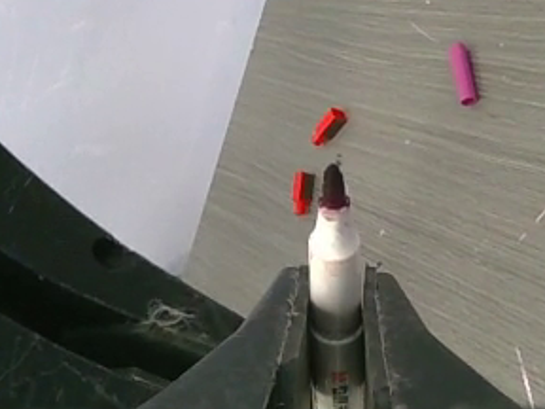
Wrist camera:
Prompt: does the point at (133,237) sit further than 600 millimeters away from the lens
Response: yes

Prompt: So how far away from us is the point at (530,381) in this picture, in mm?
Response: I'd say 387 millimeters.

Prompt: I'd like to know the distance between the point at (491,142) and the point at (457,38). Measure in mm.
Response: About 86 millimeters.

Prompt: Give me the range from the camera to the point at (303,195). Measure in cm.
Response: It's roughly 59.1 centimeters from the lens.

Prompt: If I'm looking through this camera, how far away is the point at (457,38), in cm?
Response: Maybe 48.5 centimeters.

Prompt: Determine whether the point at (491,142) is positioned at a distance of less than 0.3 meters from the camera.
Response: no

